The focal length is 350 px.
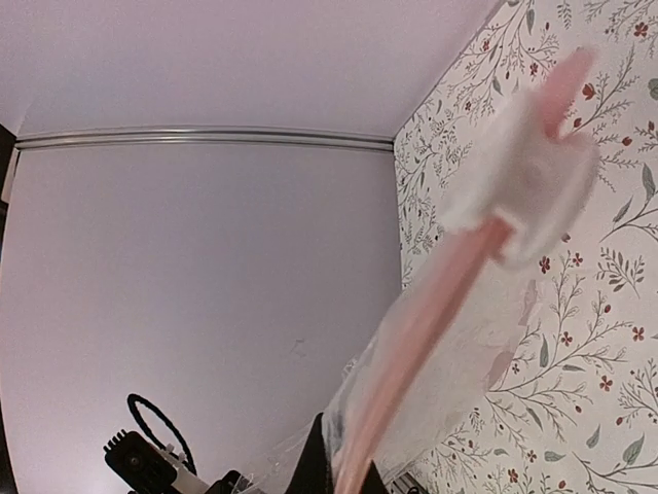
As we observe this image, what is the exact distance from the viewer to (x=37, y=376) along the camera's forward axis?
555 mm

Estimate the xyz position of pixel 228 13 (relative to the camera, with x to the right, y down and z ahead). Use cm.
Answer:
(-14.3, -32.5, 40.5)

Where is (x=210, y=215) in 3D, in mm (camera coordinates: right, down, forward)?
(-251, -63, 703)

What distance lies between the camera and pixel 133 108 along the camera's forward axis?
0.608 m

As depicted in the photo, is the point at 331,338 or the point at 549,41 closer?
the point at 549,41

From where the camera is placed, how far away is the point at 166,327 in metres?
0.641

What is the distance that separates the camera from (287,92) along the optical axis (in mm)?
607

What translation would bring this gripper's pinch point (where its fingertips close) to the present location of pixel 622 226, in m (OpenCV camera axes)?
(0.236, -0.068, 0.123)

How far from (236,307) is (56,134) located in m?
0.618

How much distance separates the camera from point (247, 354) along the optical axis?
0.664m

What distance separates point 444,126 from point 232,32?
0.359 metres

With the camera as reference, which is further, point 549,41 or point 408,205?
point 408,205

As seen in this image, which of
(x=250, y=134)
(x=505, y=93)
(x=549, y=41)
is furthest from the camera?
(x=250, y=134)

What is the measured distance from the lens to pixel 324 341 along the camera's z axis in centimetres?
69.9

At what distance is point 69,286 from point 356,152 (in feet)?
2.353

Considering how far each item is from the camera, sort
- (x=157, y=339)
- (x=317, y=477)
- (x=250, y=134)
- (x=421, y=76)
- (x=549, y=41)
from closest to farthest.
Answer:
(x=317, y=477)
(x=549, y=41)
(x=421, y=76)
(x=157, y=339)
(x=250, y=134)

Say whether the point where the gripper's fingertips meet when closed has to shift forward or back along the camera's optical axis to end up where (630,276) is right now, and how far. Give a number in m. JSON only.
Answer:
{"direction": "forward", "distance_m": 0.114}

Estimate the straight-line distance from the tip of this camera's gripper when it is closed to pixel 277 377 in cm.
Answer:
62.0

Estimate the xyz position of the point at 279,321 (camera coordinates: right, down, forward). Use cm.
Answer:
(-10.3, 15.2, 69.0)

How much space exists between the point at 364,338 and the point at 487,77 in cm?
54.1

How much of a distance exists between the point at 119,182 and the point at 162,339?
35.5 cm

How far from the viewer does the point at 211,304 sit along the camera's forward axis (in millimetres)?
670

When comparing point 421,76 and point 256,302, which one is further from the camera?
point 256,302

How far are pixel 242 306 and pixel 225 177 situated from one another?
275mm

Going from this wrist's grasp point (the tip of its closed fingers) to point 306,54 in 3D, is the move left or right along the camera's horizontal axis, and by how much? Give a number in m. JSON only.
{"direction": "left", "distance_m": 0.039}

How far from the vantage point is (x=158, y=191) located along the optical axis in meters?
0.690

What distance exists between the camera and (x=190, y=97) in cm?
59.9
